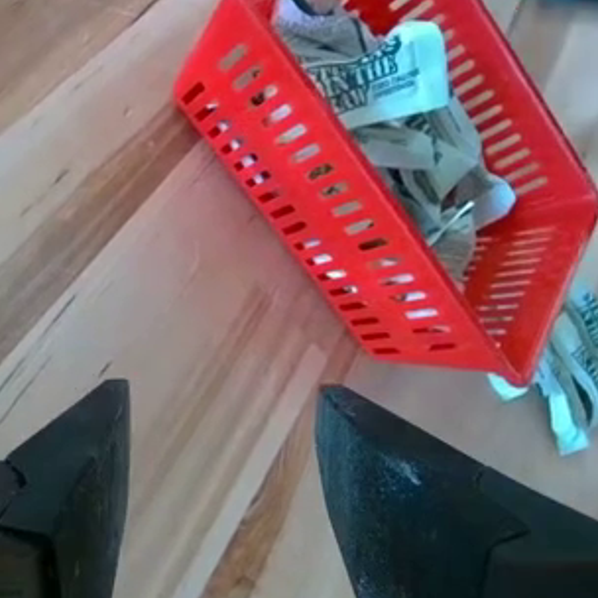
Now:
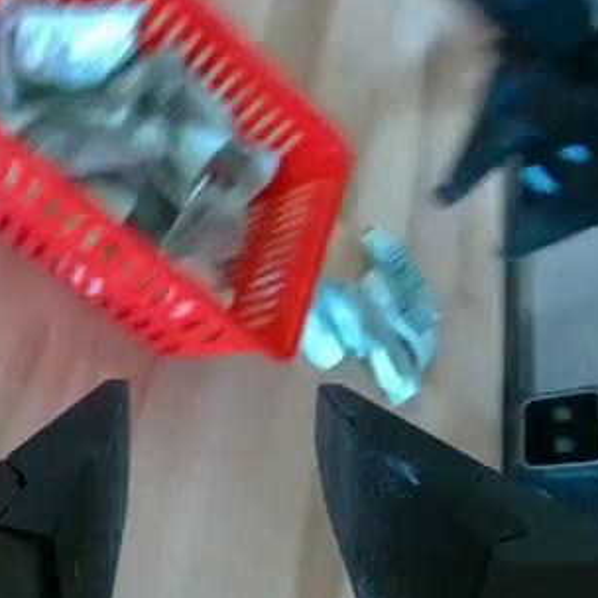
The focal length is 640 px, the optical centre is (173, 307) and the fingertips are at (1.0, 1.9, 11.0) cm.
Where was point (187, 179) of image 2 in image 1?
[438, 195]
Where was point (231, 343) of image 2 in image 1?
[466, 358]
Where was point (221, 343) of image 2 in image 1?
[452, 355]
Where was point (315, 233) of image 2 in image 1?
[554, 275]
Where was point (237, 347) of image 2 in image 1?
[472, 363]
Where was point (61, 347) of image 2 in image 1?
[279, 314]
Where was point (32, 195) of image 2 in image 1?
[317, 174]
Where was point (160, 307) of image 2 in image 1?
[395, 308]
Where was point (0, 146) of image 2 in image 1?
[314, 122]
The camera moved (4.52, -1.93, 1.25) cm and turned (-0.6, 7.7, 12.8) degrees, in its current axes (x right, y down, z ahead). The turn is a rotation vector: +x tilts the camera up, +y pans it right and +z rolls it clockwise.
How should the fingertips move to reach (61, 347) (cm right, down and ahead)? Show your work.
Match in image 1: (279, 314)
Lens distortion: small
With the camera's turn undone = (279, 314) rotated by (0.6, -7.7, -12.8) degrees = (191, 293)
Parallax in x = 191 - 61 = 130 px
Pixels from centre = 191 - 173 = 18 px
Depth = (focal length · move right - pixels from centre · move ahead) / parallax = (640 · 4.52 - 18 · 1.25) / 130 = (2892.8 - 22.5) / 130 = 2870.3 / 130 = 22.1 cm
Right of the camera = (x - centre x) · depth / focal length = (61 - 173) · 22.1 / 640 = -3.9 cm
Down from the camera = (y - centre y) · depth / focal length = (347 - 307) · 22.1 / 640 = 1.4 cm
From the fingertips = (right, down, depth) - fingertips = (-3.9, 1.4, 22.1) - (1.0, 1.9, 11.0) = (-4.9, -0.5, 11.1) cm
Would the fingertips close on that exact spot? no
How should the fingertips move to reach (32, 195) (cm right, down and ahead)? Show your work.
Match in image 1: (317, 174)
Lens distortion: small
With the camera's turn undone = (317, 174) rotated by (0.6, -7.7, -12.8) degrees = (197, 151)
Parallax in x = 197 - 32 = 165 px
Pixels from centre = 197 - 173 = 24 px
Depth = (focal length · move right - pixels from centre · move ahead) / parallax = (640 · 4.52 - 24 · 1.25) / 165 = (2892.8 - 30) / 165 = 2862.8 / 165 = 17.4 cm
Right of the camera = (x - centre x) · depth / focal length = (32 - 173) · 17.4 / 640 = -3.8 cm
Down from the camera = (y - centre y) · depth / focal length = (195 - 307) · 17.4 / 640 = -3.0 cm
From the fingertips = (right, down, depth) - fingertips = (-3.8, -3.0, 17.4) - (1.0, 1.9, 11.0) = (-4.8, -4.9, 6.4) cm
Would the fingertips close on that exact spot? no
